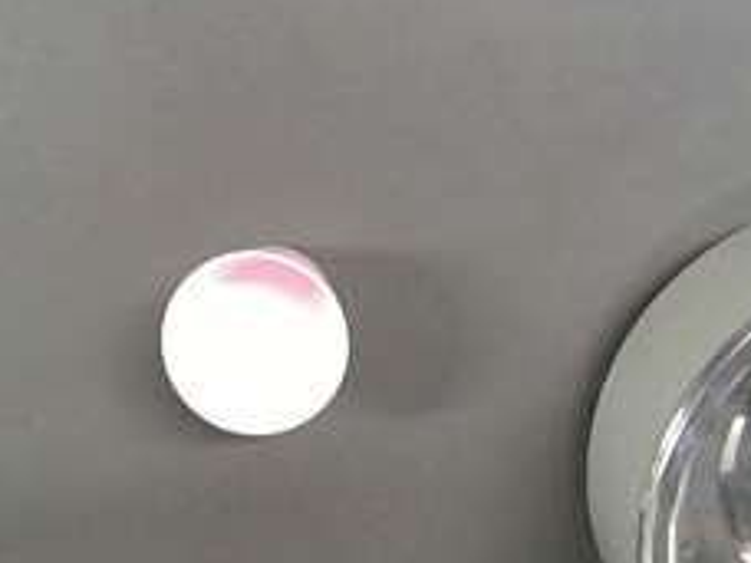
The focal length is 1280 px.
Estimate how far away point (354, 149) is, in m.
0.593
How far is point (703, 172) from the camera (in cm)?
59.3
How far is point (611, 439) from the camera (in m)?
0.561
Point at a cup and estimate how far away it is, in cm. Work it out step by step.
Location: (255, 347)
Opposite edges: (255, 248), (255, 436)
Apparent size = 436 - 248 = 188 px
Actual size ~ 7.6 cm
Depth = focal length * actual size / apparent size = 1280 * 7.6 / 188 = 51.7 cm
